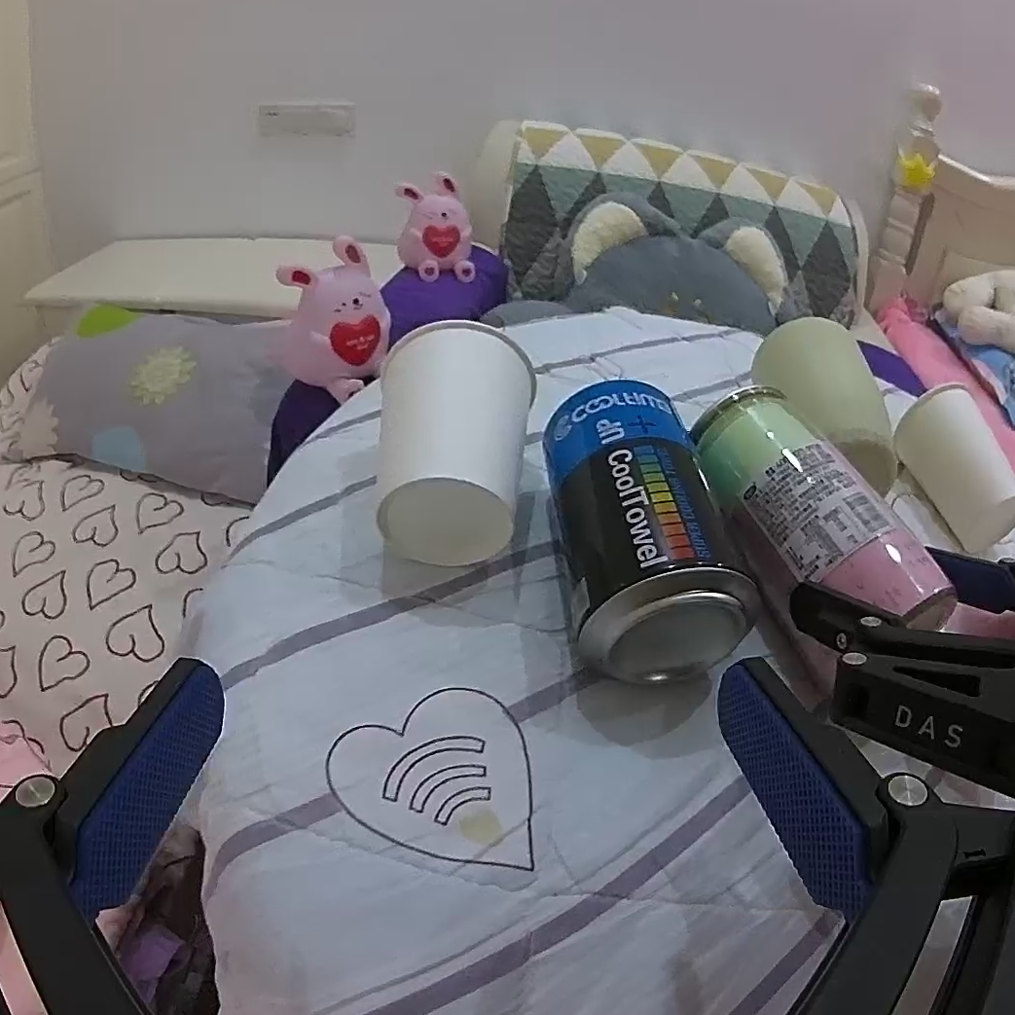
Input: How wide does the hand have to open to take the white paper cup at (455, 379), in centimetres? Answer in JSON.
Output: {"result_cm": 5.5}
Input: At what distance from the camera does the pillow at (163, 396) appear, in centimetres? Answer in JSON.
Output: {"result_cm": 88.8}
